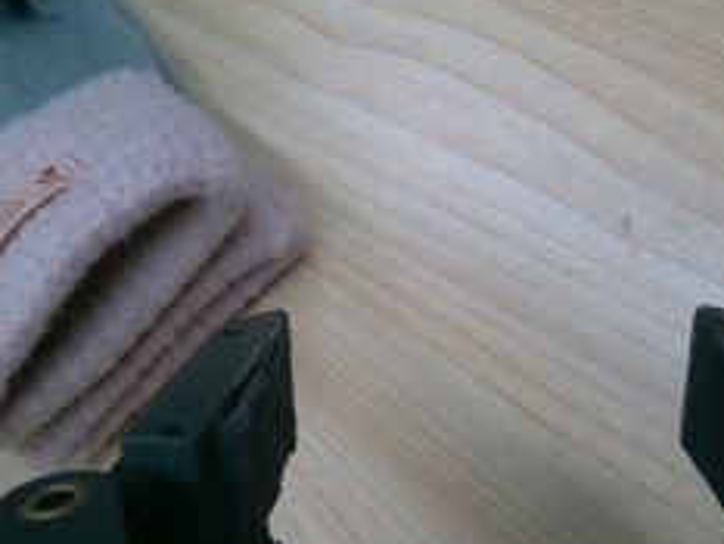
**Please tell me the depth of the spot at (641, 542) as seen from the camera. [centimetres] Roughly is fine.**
Its depth is about 12 centimetres.

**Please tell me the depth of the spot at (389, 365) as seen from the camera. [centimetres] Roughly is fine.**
Its depth is about 15 centimetres.

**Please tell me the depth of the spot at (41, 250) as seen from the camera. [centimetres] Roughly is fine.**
Its depth is about 13 centimetres.

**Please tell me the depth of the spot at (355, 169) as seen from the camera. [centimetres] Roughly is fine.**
Its depth is about 17 centimetres.

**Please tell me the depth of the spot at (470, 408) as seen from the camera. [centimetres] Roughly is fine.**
Its depth is about 14 centimetres.

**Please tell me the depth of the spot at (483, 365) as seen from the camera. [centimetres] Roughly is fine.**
Its depth is about 14 centimetres.

